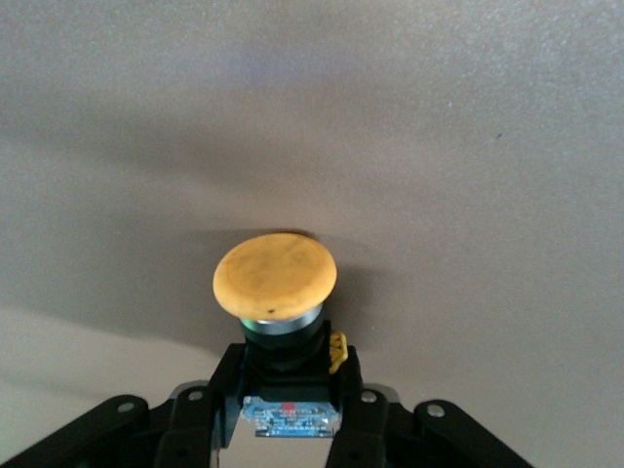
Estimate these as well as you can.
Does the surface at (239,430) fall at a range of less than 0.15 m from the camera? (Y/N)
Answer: N
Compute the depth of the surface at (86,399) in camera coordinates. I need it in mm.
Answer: about 188 mm
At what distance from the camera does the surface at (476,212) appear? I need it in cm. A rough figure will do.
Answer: about 12 cm
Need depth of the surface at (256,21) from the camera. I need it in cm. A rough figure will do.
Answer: about 10 cm
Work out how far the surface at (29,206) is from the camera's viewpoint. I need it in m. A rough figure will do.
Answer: about 0.13 m
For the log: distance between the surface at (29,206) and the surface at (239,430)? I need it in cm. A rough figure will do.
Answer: about 14 cm
